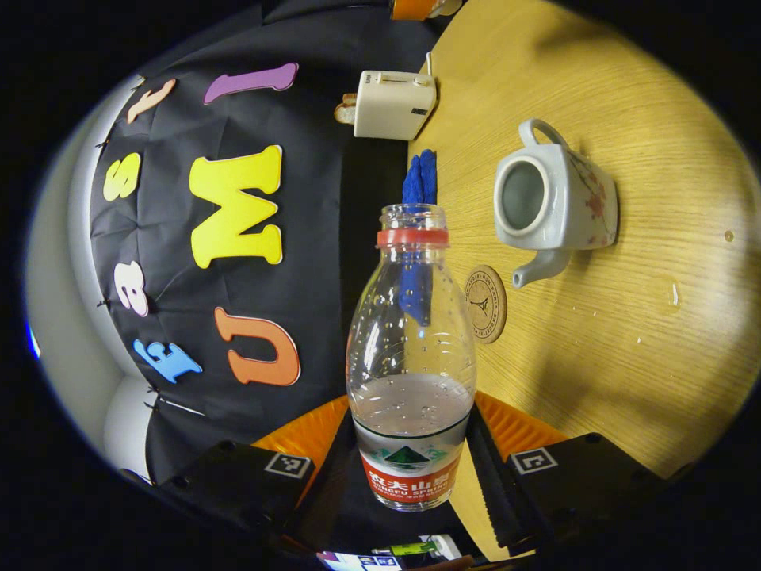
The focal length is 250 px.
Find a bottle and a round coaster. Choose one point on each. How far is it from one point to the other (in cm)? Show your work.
Bottle: at (409, 338), depth ≈ 9.2 cm
Round coaster: at (483, 288), depth ≈ 28.7 cm
Gap across the image ≈ 8.6 cm
Depth gap = 28.7 − 9.2 = 19.5 cm
Total distance = √(gap across the image² + depth gap²) = √(8.6² + 19.5²) = 21.3 cm
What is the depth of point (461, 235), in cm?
36.0
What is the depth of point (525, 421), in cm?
9.3
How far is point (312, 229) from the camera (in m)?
0.572
